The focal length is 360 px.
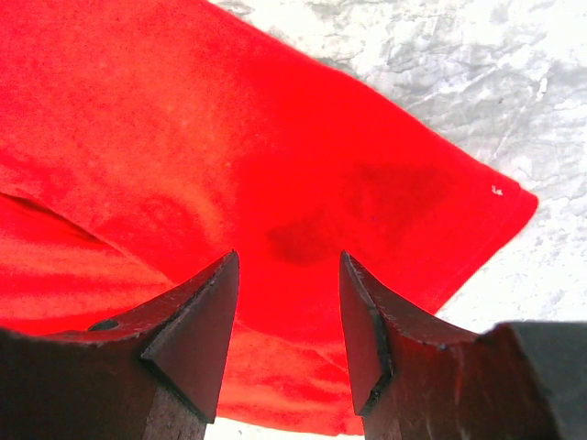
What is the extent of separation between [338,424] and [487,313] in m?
0.12

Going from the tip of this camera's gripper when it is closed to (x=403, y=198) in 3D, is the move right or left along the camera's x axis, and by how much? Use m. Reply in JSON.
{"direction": "right", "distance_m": 0.054}

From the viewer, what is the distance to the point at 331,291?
0.19m

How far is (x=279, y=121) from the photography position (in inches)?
6.16

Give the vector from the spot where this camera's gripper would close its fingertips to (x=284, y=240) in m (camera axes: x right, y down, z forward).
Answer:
(-0.003, -0.007, 0.029)

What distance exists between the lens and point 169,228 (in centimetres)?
17.0

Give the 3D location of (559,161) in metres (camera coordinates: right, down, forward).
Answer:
(0.137, -0.030, 0.188)

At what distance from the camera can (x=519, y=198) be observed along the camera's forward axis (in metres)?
0.17

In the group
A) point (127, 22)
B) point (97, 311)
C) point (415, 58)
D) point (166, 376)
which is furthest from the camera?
point (97, 311)

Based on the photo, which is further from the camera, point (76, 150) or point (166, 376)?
point (76, 150)

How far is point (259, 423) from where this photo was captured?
219 millimetres

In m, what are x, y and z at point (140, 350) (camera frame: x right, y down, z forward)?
(-0.027, 0.023, 0.061)

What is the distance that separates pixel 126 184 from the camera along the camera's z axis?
16.1cm

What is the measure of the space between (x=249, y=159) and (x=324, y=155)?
33 millimetres

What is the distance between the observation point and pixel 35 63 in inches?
5.52

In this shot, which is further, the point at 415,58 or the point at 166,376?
the point at 415,58

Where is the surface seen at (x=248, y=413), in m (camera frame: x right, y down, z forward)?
(-0.032, 0.118, 0.216)

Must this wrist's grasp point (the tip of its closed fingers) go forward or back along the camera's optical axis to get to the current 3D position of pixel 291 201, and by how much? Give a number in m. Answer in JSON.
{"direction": "forward", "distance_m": 0.021}

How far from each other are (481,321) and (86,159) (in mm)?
236

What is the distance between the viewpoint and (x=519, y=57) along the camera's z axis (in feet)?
0.54

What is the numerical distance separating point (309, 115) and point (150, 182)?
0.08 metres

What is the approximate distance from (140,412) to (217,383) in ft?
0.17

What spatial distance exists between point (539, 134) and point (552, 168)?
22 mm

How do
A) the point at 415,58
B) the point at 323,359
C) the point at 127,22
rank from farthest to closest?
the point at 323,359, the point at 415,58, the point at 127,22

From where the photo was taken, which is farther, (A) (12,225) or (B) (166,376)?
(A) (12,225)

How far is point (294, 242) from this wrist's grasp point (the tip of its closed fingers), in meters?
0.03

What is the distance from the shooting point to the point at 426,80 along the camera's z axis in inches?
6.46
